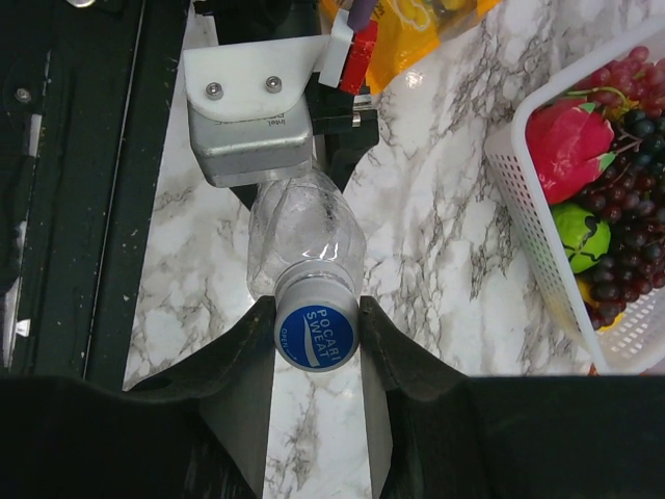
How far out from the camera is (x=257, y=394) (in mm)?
101

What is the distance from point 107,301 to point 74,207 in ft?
0.311

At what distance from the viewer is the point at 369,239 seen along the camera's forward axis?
0.458m

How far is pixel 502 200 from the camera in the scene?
1.642 ft

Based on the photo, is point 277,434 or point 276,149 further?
point 277,434

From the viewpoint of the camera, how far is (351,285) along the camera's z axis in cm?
14.8

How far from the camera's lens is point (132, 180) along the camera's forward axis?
383 mm

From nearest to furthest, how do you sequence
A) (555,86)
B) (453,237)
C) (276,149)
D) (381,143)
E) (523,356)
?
(276,149)
(555,86)
(381,143)
(453,237)
(523,356)

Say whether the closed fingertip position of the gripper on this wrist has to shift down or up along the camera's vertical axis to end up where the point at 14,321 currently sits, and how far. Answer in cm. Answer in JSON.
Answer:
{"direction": "down", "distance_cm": 4.4}

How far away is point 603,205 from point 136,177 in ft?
1.575

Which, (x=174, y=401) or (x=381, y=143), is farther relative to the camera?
(x=381, y=143)

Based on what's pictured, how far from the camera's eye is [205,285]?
413 millimetres

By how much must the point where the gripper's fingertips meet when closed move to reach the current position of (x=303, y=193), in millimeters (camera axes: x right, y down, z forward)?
(-8, -45, 30)

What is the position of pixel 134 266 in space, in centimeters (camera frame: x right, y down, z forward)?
(-19.8, 1.5, 39.9)

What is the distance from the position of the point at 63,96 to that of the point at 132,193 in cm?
9.8

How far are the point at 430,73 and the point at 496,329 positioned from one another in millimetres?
325

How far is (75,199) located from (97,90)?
0.325ft

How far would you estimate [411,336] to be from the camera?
493mm

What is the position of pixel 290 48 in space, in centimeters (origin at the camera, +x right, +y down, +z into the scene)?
(-1.6, -7.2, 14.3)

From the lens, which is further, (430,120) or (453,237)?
(453,237)

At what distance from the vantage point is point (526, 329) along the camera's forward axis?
54.3 cm

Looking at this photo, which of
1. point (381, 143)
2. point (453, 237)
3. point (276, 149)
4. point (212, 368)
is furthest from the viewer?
point (453, 237)

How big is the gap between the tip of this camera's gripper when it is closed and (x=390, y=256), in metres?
0.327

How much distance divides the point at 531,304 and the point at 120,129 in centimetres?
52.1

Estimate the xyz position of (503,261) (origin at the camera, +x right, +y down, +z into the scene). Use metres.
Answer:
(0.213, 0.012, 0.515)

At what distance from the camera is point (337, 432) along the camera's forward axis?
19.01 inches

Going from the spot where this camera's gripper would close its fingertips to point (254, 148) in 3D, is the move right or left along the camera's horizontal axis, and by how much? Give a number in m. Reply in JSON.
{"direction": "left", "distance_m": 0.021}
